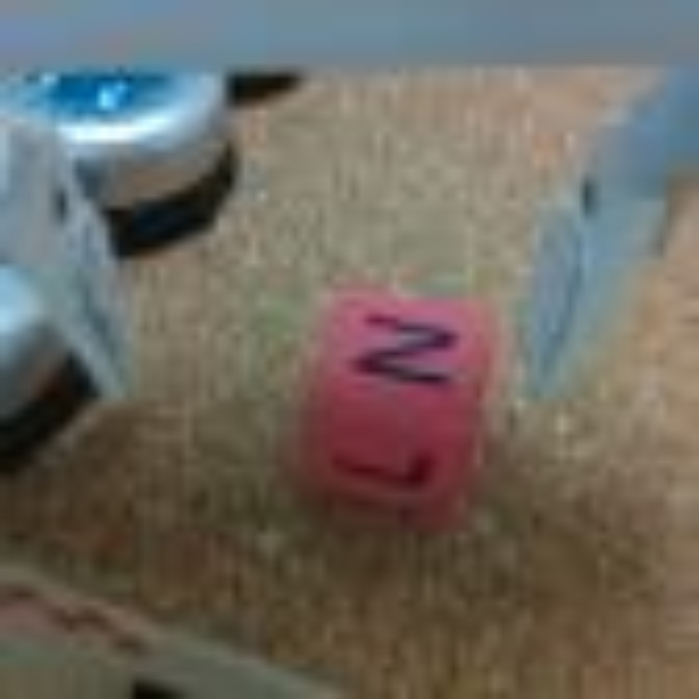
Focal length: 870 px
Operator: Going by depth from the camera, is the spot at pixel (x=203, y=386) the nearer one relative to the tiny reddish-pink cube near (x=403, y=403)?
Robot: No.
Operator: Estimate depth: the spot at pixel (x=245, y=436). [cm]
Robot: 20.2 cm.
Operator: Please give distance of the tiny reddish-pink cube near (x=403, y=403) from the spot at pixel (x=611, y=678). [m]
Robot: 0.069 m.
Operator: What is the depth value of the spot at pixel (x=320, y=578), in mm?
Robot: 183 mm.
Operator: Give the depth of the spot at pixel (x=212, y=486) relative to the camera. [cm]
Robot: 19.3 cm.
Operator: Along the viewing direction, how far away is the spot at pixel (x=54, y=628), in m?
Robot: 0.196 m.
